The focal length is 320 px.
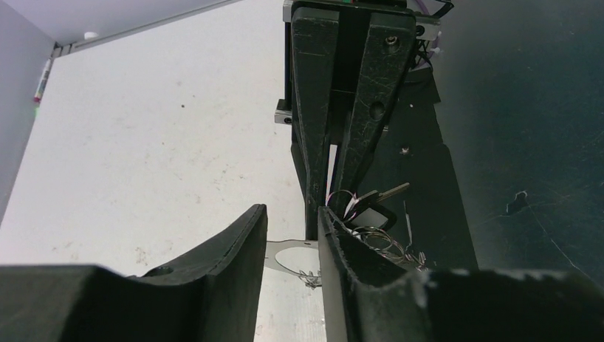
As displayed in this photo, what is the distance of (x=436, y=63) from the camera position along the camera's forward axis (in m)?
0.49

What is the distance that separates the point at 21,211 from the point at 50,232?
105 millimetres

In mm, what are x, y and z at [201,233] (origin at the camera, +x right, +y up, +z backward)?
(-156, -96, -493)

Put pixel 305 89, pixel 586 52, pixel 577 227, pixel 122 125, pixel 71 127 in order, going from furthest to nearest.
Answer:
pixel 71 127 → pixel 122 125 → pixel 586 52 → pixel 577 227 → pixel 305 89

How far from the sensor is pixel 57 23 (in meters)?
0.78

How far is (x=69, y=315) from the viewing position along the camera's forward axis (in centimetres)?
3.0

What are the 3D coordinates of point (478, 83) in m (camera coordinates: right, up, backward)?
(0.254, 0.125, -0.456)

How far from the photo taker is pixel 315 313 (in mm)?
405

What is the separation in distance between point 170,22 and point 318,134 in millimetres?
691

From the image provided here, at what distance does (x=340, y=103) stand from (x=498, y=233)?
0.31 metres

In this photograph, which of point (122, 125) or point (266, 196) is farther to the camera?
point (122, 125)

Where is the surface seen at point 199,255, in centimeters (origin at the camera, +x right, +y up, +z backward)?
(-2.8, -2.3, -8.6)

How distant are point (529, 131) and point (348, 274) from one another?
45.2cm

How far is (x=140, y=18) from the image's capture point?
2.555ft

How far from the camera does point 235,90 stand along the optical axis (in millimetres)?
580

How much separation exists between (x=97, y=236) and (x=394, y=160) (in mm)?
509

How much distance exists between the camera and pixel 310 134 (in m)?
0.17

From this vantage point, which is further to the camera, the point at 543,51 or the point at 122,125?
the point at 122,125

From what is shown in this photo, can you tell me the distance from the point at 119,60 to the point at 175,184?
370 millimetres

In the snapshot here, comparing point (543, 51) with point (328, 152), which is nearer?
point (328, 152)

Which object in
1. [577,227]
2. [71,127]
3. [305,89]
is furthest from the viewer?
[71,127]

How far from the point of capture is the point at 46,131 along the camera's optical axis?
2.273ft

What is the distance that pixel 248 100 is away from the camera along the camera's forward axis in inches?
22.20
